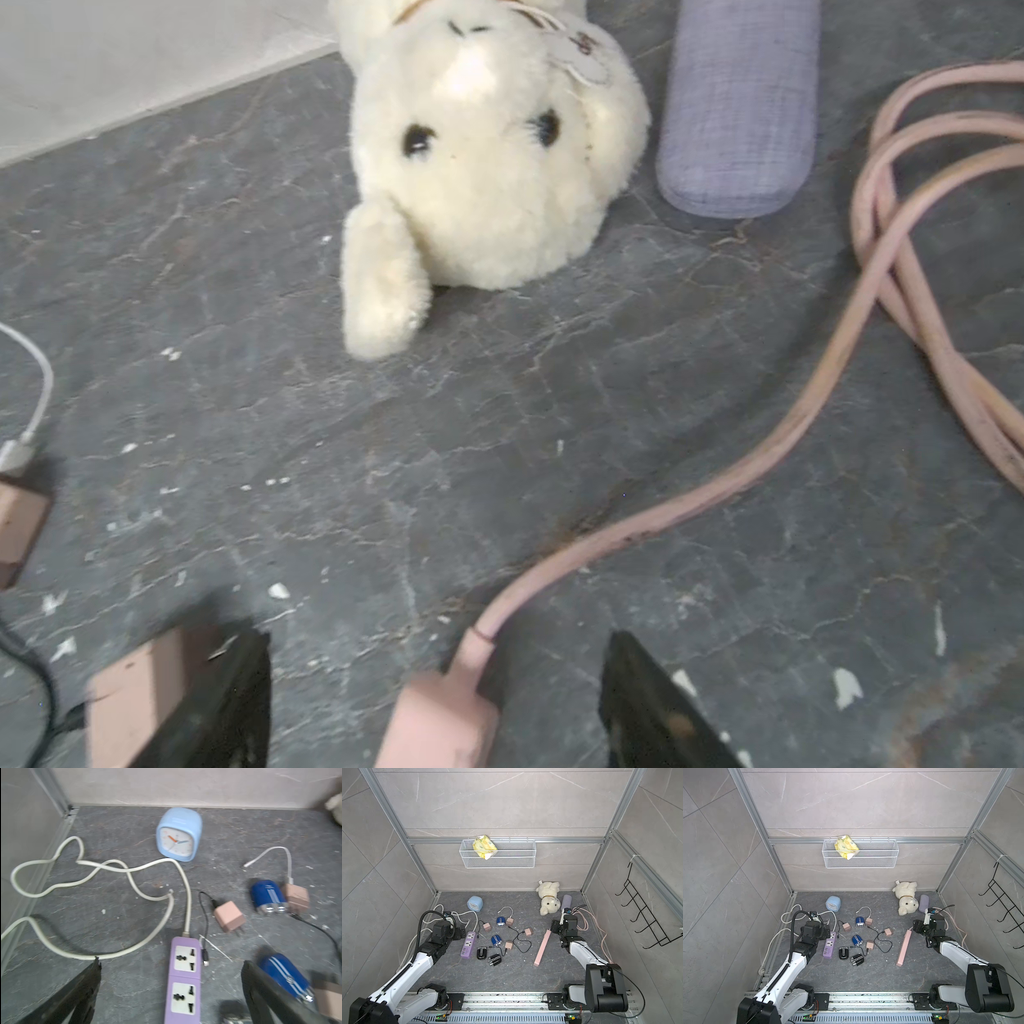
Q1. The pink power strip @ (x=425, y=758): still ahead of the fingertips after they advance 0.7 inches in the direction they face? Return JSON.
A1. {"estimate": true}

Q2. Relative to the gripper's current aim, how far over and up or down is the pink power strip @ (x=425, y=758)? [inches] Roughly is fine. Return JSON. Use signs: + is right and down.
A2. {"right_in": 0, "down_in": 3}

